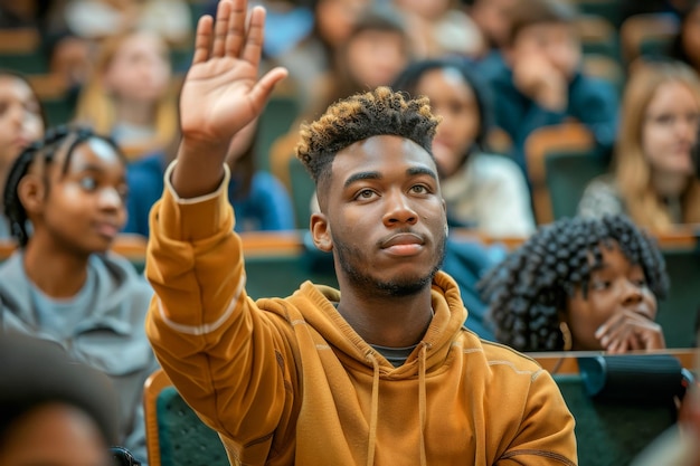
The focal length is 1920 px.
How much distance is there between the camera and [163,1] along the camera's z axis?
930 cm

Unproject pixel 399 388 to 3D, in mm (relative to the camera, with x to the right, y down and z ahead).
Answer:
(69, 217, 2682)

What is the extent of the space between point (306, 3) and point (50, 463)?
744cm

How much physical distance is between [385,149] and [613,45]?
663 cm

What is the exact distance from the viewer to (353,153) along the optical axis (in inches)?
112

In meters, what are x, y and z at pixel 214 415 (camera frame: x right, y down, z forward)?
(-0.18, 0.24, 2.51)

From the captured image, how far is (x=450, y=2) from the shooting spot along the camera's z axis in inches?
383

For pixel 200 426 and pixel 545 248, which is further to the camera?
pixel 545 248

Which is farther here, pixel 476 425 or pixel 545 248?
pixel 545 248

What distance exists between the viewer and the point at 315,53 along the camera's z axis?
27.1 ft

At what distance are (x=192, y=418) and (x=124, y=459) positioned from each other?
55 cm

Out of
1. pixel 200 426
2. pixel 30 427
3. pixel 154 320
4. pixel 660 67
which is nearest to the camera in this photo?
pixel 30 427

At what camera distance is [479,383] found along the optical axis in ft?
8.86

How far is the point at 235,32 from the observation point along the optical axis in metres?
2.50

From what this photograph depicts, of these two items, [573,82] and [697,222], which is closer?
[697,222]

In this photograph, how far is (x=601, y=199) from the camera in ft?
18.0

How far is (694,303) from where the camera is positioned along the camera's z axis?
15.1 ft

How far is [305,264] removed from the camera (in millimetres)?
4544

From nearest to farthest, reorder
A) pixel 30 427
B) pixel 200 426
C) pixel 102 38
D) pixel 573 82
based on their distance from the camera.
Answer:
pixel 30 427, pixel 200 426, pixel 573 82, pixel 102 38

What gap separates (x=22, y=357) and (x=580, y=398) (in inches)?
63.1

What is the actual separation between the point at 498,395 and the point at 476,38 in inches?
260

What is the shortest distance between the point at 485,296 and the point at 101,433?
91.5 inches

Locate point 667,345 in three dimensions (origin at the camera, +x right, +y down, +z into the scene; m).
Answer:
(0.73, 0.26, 4.44)
